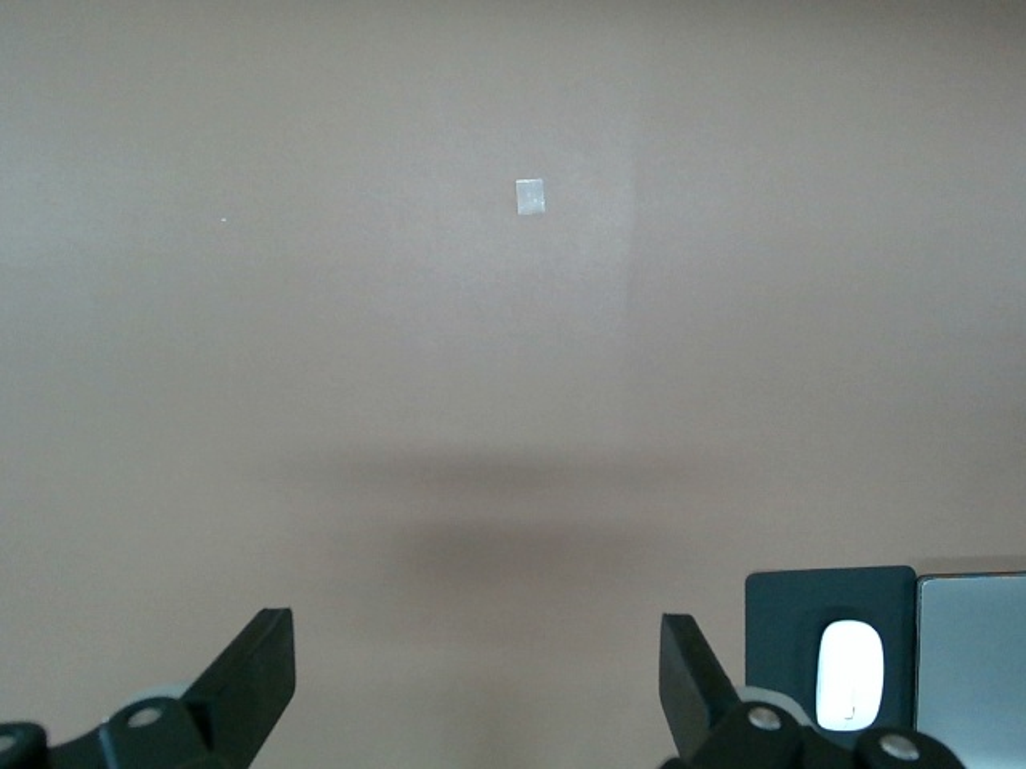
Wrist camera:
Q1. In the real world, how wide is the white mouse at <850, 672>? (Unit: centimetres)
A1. 6.2 centimetres

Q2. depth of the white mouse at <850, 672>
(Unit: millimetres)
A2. 583 millimetres

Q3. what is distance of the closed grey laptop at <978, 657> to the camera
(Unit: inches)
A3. 23.0 inches

